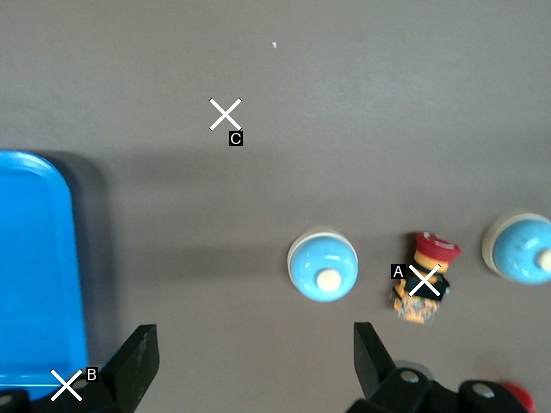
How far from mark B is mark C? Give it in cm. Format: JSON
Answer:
{"value_cm": 22.7}
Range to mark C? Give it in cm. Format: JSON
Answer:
{"value_cm": 28.4}
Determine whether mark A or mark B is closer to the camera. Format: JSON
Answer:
{"value": "mark B"}
